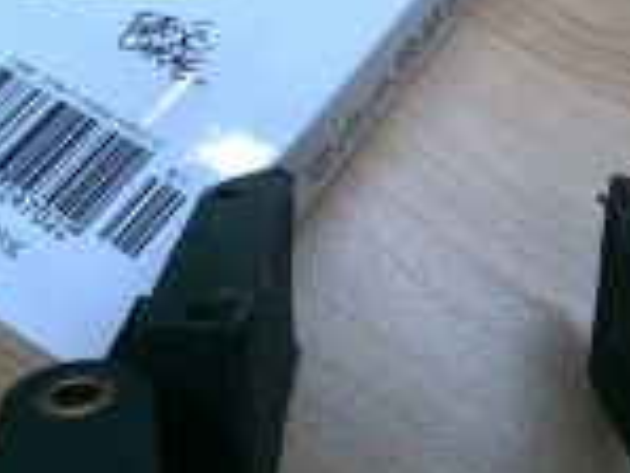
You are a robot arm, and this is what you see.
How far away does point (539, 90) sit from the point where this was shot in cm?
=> 12.9 cm
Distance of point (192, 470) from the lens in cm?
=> 7.3 cm
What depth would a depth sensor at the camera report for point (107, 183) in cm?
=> 9.6 cm
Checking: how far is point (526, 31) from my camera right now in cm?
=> 13.4 cm
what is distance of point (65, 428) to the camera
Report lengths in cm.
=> 6.5 cm
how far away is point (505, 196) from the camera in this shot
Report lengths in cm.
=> 12.1 cm
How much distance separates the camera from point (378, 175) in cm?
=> 12.3 cm
